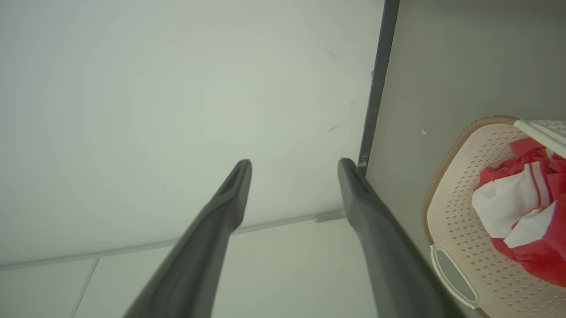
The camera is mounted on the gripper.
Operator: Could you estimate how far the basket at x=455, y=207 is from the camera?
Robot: 43.2 centimetres
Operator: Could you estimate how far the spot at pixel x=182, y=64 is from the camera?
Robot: 60.0 centimetres
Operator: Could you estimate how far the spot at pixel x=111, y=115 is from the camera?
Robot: 64.2 centimetres
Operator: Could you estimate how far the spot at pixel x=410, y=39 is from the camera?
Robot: 60.3 centimetres
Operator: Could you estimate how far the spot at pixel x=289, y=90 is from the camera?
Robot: 70.8 centimetres
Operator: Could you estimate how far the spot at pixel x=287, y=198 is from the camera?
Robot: 102.5 centimetres
